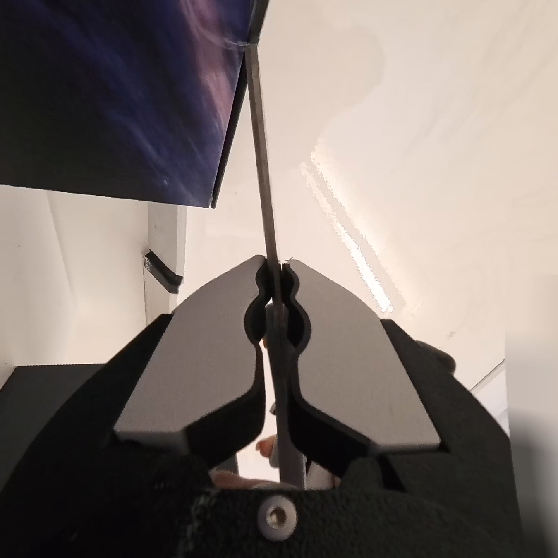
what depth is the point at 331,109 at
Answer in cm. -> In this image, the depth of the point at 331,109 is roughly 51.6cm.
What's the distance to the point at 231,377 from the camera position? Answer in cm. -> The depth at the point at 231,377 is 7.5cm.
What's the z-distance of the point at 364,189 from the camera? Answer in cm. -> The point at 364,189 sits 61.9cm from the camera.
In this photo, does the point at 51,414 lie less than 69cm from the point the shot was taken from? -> Yes
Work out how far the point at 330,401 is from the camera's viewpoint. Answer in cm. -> Measured from the camera, the point at 330,401 is 7.0cm away.
